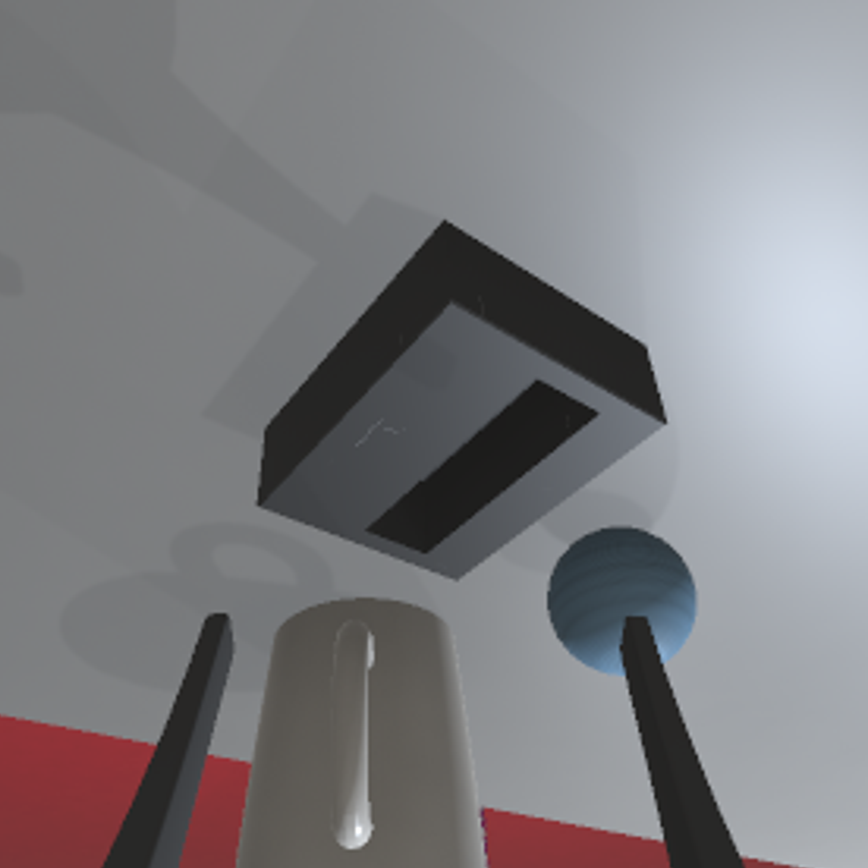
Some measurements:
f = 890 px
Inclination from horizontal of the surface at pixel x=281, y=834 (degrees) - 87 degrees
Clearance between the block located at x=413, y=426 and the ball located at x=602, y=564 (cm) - 2.9 cm
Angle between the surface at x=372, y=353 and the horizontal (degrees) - 89 degrees
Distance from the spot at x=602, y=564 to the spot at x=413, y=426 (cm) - 8.0 cm
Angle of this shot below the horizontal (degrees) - 42 degrees
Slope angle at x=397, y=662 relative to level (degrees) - 85 degrees
